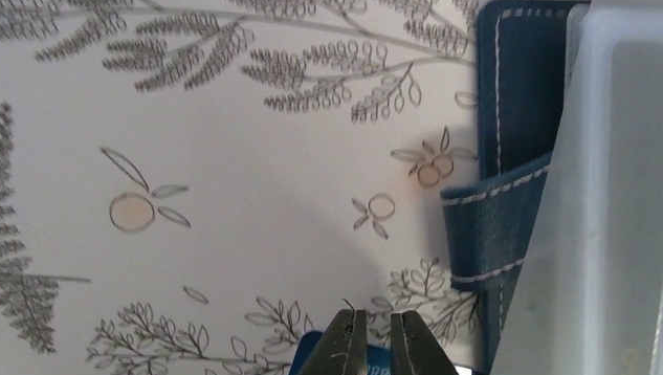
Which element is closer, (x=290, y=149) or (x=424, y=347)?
(x=424, y=347)

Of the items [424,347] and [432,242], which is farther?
[432,242]

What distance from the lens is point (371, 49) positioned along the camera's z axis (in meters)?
0.096

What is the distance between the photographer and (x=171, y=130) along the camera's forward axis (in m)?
0.095

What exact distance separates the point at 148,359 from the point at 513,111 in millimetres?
95

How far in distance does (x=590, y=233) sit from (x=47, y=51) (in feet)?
0.376

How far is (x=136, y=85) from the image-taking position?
9.4 centimetres

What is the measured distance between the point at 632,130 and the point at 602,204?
0.016 metres

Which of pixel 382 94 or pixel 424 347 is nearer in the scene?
pixel 424 347

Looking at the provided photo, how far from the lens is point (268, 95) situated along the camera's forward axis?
0.314 ft

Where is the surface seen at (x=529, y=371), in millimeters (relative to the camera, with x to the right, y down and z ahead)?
(43, 40, 96)

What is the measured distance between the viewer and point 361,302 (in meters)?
0.103

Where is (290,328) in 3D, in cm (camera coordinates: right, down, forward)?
(-0.9, 3.1, 10.2)

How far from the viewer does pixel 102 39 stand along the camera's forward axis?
0.302 ft

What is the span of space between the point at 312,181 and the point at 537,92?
0.177ft

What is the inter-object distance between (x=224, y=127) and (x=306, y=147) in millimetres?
17

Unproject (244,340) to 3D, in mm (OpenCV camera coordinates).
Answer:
(-19, 33, 101)

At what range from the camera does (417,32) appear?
0.318ft

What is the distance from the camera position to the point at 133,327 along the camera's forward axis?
0.099 meters

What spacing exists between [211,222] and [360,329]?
0.038 m

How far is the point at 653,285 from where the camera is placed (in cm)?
9.1
